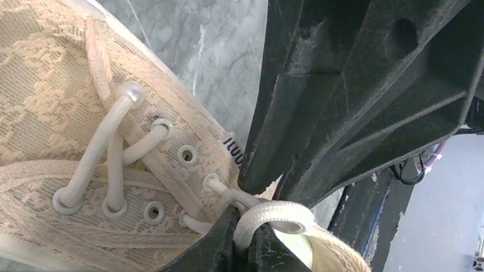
Quick one: tapping the shoe @ 76,172 to move it farther from the small white label @ 227,140. left or right side, as seen in the image?
Answer: Right
Seen from the reverse side of a transparent slide of this photo, which side of the shoe @ 76,172 is the small white label @ 227,140 on: right or left?
Answer: Left
